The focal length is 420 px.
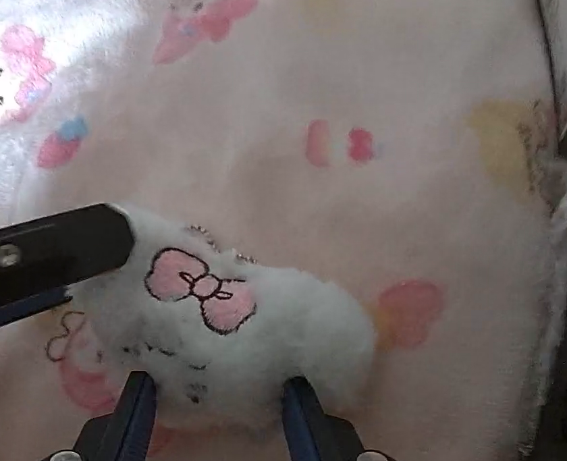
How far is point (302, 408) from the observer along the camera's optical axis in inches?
3.79

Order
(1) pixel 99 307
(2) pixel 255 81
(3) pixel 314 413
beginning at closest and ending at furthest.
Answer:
1. (3) pixel 314 413
2. (1) pixel 99 307
3. (2) pixel 255 81

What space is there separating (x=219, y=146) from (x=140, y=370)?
0.089 meters

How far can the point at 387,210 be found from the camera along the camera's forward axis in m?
0.128

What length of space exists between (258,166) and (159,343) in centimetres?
7.2

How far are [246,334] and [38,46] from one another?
0.244 metres

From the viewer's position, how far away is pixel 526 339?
0.350 feet

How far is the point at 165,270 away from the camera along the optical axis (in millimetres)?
116

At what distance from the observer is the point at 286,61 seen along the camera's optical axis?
0.527 ft

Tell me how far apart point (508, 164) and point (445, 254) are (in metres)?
0.041

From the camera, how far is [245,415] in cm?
11.1

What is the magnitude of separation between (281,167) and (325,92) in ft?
0.114

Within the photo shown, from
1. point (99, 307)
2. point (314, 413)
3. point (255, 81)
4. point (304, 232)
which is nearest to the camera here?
point (314, 413)

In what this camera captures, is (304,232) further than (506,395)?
Yes

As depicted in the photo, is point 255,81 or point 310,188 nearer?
point 310,188

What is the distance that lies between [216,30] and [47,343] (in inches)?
6.43

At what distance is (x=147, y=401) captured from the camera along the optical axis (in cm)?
10.0

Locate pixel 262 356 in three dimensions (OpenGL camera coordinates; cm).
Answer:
(-0.5, -3.3, -10.6)

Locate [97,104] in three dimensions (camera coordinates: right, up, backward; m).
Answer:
(-0.094, 0.068, -0.195)

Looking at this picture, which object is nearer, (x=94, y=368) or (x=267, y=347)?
(x=267, y=347)

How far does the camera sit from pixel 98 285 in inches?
4.52

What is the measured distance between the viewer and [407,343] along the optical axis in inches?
4.53

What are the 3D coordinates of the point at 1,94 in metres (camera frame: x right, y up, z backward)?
(-0.183, 0.098, -0.223)
